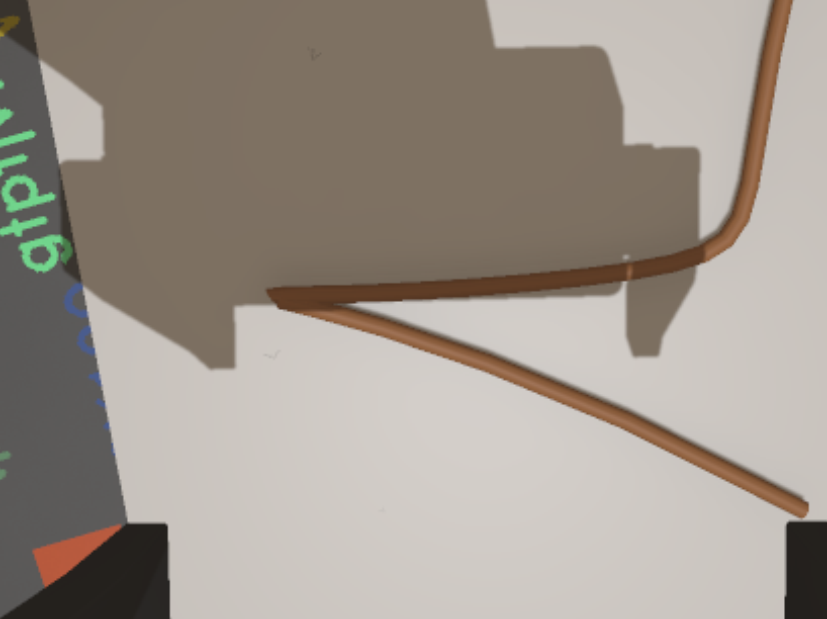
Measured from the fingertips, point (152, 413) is 4.2 inches away.
